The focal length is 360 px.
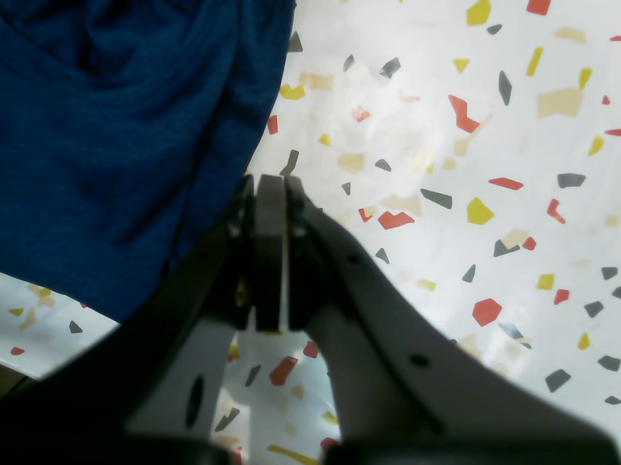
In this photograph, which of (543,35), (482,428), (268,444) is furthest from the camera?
(268,444)

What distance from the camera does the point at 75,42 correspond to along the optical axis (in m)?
0.184

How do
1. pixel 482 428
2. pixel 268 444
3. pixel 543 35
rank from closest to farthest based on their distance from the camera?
1. pixel 482 428
2. pixel 543 35
3. pixel 268 444

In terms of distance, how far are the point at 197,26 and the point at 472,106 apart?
0.452 feet

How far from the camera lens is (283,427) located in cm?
20.2

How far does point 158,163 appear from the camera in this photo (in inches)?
6.84

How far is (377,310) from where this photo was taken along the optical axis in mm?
70

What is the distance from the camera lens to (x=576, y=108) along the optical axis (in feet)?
0.567

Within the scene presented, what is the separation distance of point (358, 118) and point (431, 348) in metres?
0.142

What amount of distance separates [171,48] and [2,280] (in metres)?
0.184

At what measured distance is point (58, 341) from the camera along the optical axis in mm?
209

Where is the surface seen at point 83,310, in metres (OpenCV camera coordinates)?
(-0.141, 0.049, 0.207)

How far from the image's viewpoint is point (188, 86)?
0.171m

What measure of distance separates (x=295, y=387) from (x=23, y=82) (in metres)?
0.234

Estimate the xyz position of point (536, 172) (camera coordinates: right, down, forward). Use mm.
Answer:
(105, -28, 177)

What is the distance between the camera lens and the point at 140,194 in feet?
0.585

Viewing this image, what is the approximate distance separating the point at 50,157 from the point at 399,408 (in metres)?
0.218

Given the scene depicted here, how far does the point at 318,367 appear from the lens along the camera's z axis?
19.8cm

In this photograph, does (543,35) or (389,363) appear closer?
(389,363)

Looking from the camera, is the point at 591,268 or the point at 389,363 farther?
the point at 591,268

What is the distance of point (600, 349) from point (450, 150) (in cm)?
11.9

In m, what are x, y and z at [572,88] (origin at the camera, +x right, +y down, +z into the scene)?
(0.118, -0.066, 0.172)
